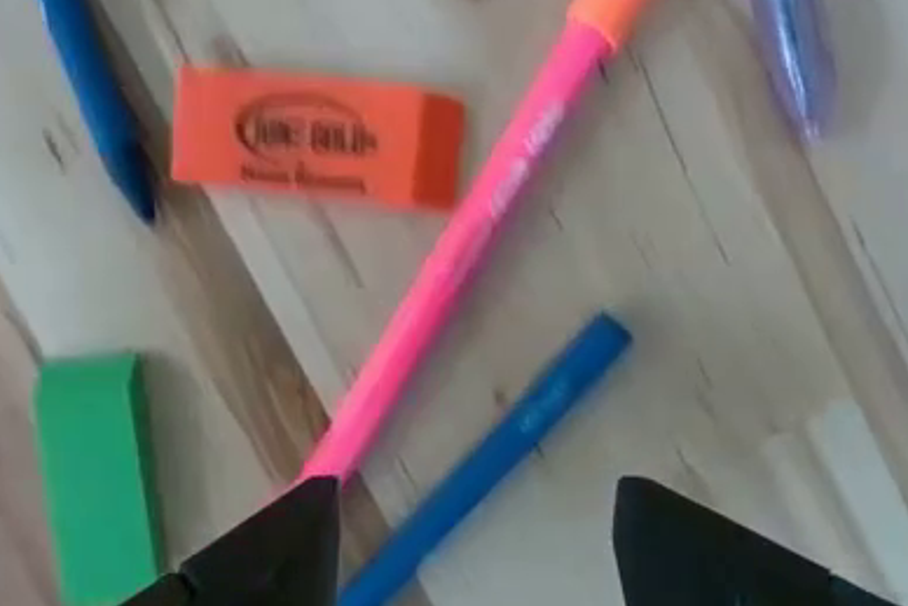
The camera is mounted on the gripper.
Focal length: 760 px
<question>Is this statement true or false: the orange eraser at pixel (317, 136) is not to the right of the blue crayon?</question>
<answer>true</answer>
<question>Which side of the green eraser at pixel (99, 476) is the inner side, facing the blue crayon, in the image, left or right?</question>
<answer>right</answer>
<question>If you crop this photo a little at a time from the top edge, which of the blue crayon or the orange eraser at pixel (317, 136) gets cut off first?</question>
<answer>the orange eraser</answer>
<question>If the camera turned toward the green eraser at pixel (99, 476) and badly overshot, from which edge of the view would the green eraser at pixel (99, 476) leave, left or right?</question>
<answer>right</answer>
